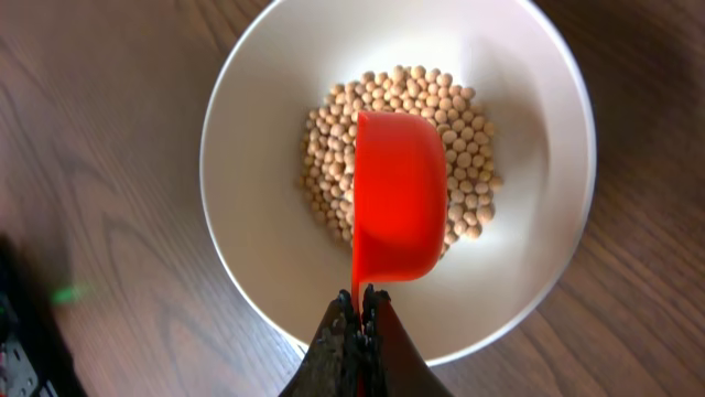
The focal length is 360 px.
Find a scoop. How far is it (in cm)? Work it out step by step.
Position in the image: (400, 156)
Endpoints: (398, 280), (402, 114)
Span in the image = √((402 - 398)² + (280 - 114)²) = 166 px
Real span ≈ 4.9 cm
Distance from the camera = focal length × real span / span in the image = 360 × 4.9 / 166 = 10.6 cm
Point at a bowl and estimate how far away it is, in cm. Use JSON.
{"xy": [306, 49], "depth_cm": 18.5}
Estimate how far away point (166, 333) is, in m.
0.336
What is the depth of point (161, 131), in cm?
33.0
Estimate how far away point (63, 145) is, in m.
0.390
